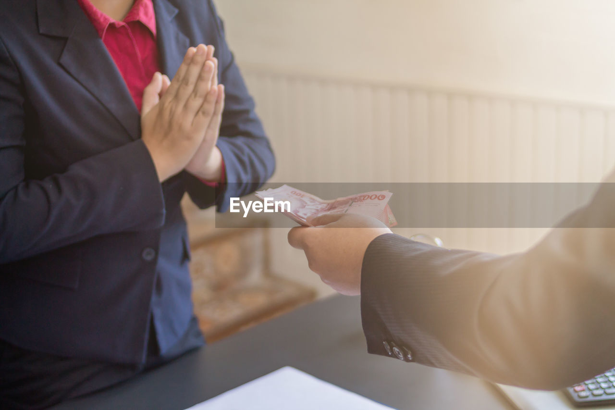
Question: Where along the depth axis is the white paper on desk at pixel <288, 394>, counting from the camera (m)? Tell me briefly.
Answer: It's about 0.700 m away.

